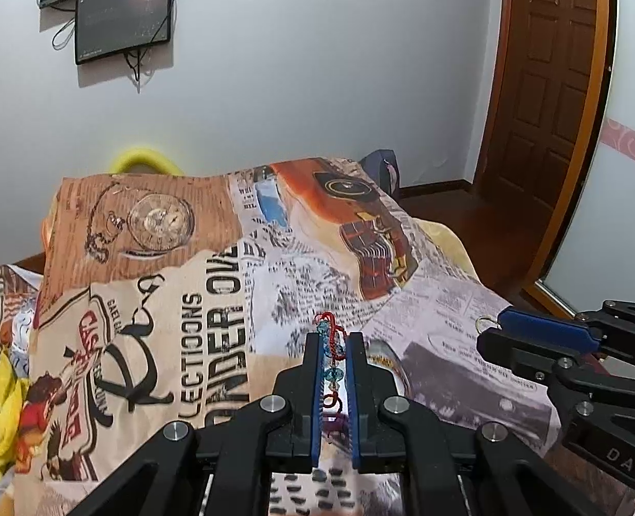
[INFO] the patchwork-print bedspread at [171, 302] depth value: 32 cm
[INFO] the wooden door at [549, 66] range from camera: 117 cm
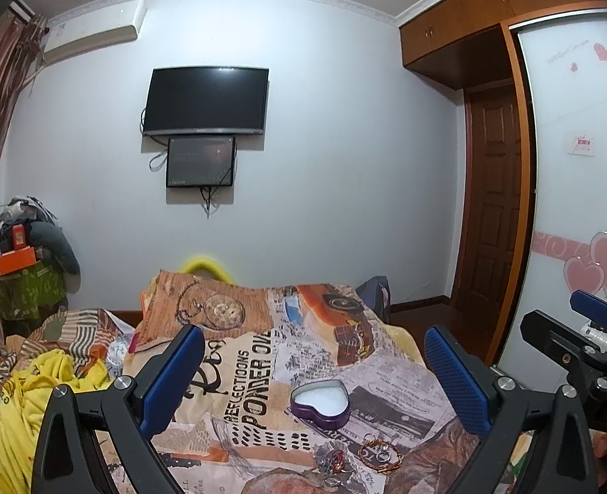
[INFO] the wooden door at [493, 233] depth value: 164 cm
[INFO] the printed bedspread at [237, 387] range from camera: 42 cm
